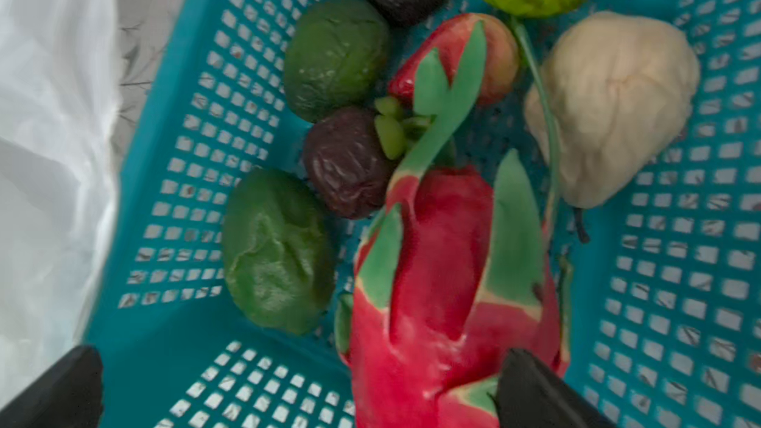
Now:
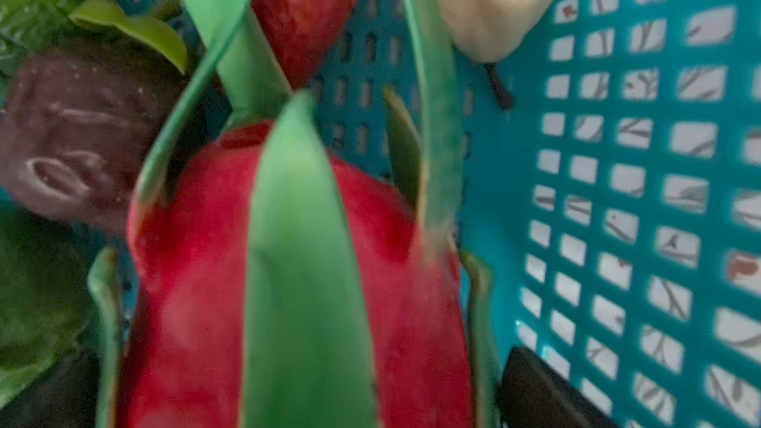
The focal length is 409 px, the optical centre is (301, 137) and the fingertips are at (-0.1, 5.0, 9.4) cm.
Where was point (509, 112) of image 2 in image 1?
[586, 244]
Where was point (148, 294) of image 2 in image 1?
[413, 220]
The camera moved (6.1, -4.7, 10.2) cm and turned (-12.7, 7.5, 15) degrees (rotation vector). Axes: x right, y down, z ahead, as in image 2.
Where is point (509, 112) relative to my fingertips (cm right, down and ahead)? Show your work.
Same point in image 1: (586, 244)
Lens distortion: small, but non-square pixels can throw off triangulation
Depth by eye ≈ 14.1 cm
Right of the camera = (x - centre x) · depth / focal length = (509 - 301) · 14.1 / 409 = 7.2 cm
Down from the camera = (y - centre y) · depth / focal length = (112 - 137) · 14.1 / 409 = -0.9 cm
Offset = (right, down, depth) - fingertips = (7.2, -0.9, 14.1) - (-0.1, 5.0, 9.4) = (7.3, -5.9, 4.7) cm
Would the fingertips close on that exact spot? no
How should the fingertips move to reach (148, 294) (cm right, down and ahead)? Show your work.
Same point in image 1: (413, 220)
Lens distortion: small
Without the rotation = (413, 220) rotated by (12.7, -7.5, -15) degrees = (362, 105)
Parallax in x = 362 - 148 = 214 px
Pixels from centre = 362 - 301 = 61 px
Depth = (focal length · move right - pixels from centre · move ahead) / parallax = (409 · 6.1 - 61 · 10.2) / 214 = (2494.9 - 622.2) / 214 = 1872.7 / 214 = 8.8 cm
Right of the camera ≈ -3.3 cm
Down from the camera ≈ 3.2 cm
Offset = (right, down, depth) - fingertips = (-3.3, 3.2, 8.8) - (-0.1, 5.0, 9.4) = (-3.2, -1.8, -0.6) cm
Would the fingertips close on that exact spot? no
